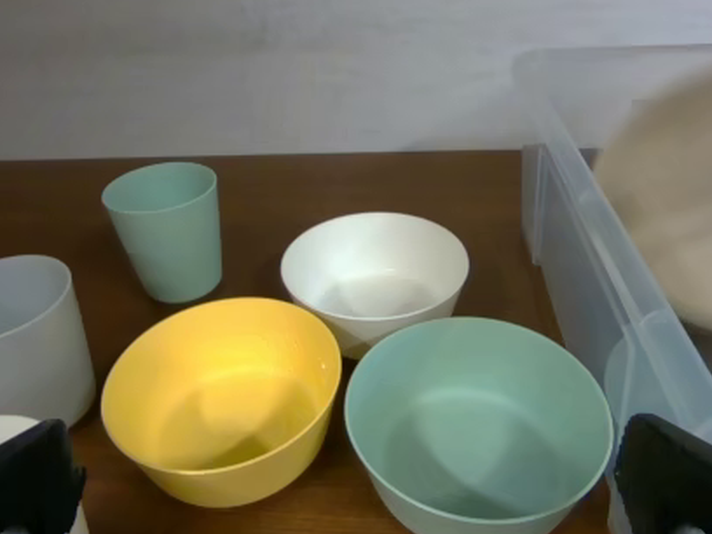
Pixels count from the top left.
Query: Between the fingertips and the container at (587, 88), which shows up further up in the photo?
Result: the container at (587, 88)
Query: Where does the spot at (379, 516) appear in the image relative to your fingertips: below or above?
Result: below
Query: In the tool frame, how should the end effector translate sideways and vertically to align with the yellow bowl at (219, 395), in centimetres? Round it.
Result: left: 7, down: 14
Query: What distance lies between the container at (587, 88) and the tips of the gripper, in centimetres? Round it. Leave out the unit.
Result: 41
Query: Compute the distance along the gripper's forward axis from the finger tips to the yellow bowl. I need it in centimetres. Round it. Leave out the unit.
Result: 17
